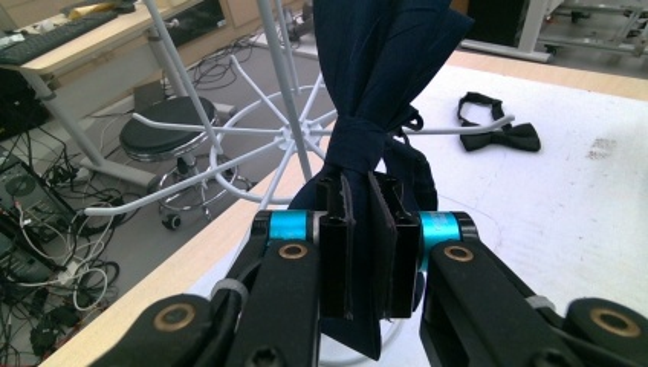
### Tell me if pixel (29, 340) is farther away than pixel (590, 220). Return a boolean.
True

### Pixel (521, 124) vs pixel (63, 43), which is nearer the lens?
pixel (521, 124)

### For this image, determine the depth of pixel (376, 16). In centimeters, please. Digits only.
10.1

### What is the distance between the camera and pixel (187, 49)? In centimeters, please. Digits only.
236.8

